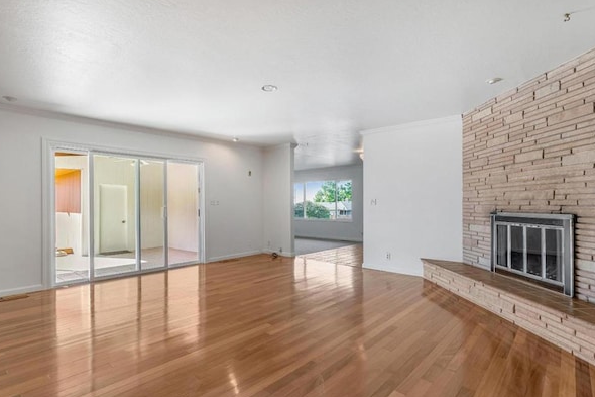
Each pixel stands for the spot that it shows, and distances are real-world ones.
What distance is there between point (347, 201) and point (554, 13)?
8.35 metres

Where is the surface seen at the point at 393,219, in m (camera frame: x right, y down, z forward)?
(1.66, 0.36, 5.34)

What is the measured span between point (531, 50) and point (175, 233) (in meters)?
5.97

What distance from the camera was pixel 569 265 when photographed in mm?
2804

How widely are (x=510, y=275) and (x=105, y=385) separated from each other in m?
4.06

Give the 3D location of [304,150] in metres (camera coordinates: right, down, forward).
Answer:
(0.17, -1.16, 7.62)

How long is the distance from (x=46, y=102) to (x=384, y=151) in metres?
4.92

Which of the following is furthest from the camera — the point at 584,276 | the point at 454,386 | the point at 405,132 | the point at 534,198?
the point at 405,132

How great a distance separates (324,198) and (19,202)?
816cm

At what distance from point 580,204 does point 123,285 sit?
564 centimetres

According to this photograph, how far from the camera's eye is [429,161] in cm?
496

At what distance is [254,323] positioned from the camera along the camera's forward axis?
311 centimetres

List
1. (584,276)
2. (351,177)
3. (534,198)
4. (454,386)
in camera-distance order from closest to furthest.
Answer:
(454,386), (584,276), (534,198), (351,177)

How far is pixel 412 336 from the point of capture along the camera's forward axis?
272cm

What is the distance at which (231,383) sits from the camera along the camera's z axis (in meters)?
2.07

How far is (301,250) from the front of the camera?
8234 millimetres

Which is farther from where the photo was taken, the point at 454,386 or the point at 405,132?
the point at 405,132

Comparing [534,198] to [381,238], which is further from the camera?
[381,238]

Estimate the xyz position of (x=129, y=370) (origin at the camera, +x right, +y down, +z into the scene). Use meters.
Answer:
(-1.19, 1.22, 2.27)

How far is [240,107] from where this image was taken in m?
4.37

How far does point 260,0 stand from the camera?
6.83 feet

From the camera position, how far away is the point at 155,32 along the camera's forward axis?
247 centimetres
